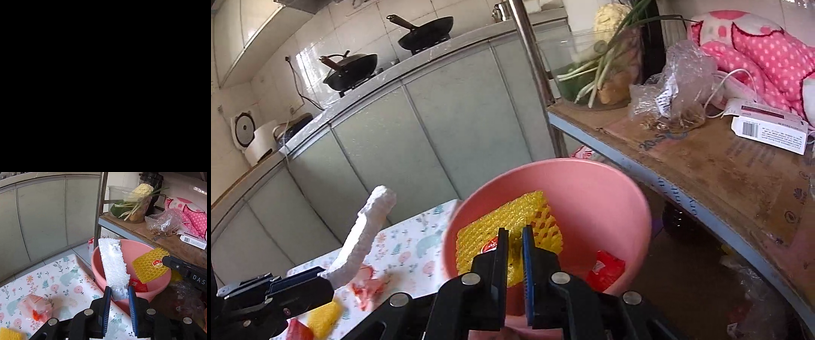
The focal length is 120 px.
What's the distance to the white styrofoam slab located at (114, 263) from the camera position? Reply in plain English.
The white styrofoam slab located at (114, 263) sits about 5.7 inches away.

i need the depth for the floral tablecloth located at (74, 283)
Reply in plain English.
Roughly 11.4 inches from the viewpoint.

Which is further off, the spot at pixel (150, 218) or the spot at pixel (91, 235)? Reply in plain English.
The more distant is the spot at pixel (91, 235).

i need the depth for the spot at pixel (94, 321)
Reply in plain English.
The depth is 2.9 inches.

